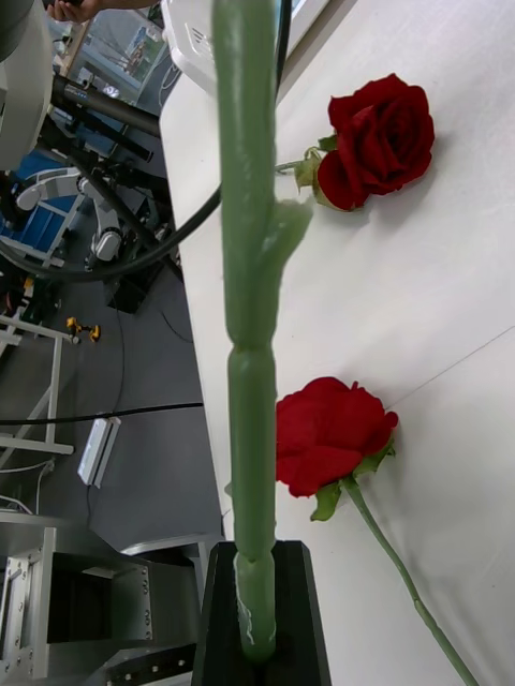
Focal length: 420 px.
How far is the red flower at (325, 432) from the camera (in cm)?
25.8
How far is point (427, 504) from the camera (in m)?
0.254
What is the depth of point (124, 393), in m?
2.472
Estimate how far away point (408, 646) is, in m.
0.239
